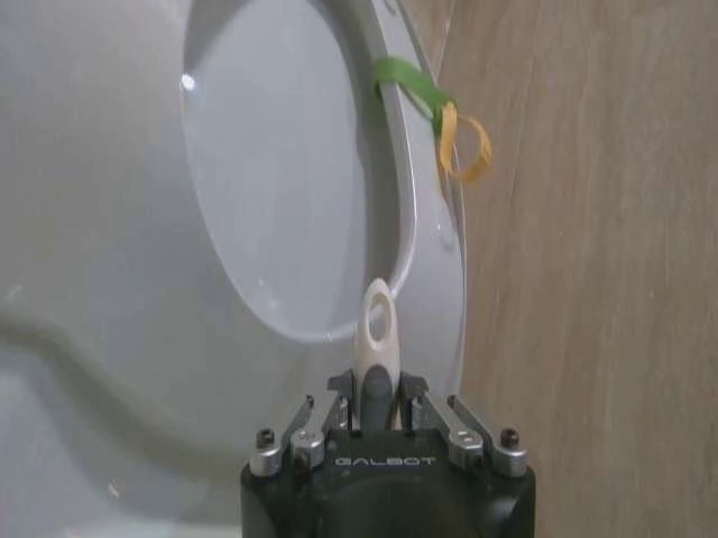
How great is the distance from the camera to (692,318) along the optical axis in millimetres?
499

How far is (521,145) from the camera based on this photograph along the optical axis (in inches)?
30.71

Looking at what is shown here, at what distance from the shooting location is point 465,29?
40.02 inches

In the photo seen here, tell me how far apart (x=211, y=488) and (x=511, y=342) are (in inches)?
22.67

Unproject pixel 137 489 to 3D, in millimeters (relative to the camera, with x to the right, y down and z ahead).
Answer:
(-124, 89, 202)

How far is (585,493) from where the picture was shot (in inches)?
20.71

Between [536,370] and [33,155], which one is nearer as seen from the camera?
[33,155]

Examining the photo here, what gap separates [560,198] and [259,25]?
0.60 m

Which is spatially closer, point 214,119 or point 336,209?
point 214,119

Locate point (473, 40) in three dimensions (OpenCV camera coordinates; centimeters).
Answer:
(30.9, -47.7, 98.0)

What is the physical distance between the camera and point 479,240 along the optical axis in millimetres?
784

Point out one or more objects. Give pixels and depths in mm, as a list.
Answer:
- raised lid (281, 191): 317 mm

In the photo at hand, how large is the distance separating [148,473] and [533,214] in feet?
2.32

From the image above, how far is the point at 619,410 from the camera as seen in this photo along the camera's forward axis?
0.53m

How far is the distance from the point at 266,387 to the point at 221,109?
0.528 feet

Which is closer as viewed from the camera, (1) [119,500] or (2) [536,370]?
(1) [119,500]

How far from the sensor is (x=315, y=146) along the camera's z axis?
35.8 cm

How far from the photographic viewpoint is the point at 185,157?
18.6cm
